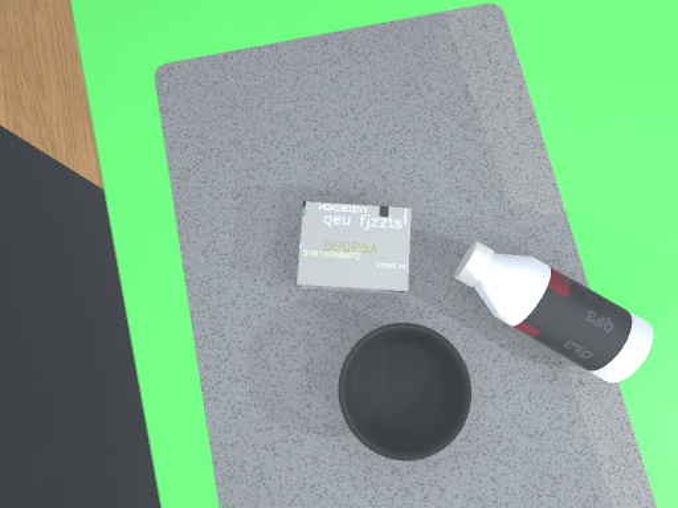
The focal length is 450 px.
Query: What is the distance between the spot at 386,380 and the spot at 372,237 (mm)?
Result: 103
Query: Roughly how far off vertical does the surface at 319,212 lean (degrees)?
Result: 90
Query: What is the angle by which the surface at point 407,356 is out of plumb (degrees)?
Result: 90
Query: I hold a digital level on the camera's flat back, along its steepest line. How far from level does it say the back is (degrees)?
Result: 10
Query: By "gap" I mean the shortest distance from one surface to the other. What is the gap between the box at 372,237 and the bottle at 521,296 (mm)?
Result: 33
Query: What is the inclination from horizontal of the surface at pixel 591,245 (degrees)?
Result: 0
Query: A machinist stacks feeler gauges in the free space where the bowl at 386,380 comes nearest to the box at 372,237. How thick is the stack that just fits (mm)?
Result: 22
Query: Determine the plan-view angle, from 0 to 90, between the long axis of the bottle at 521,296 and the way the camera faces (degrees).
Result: 60
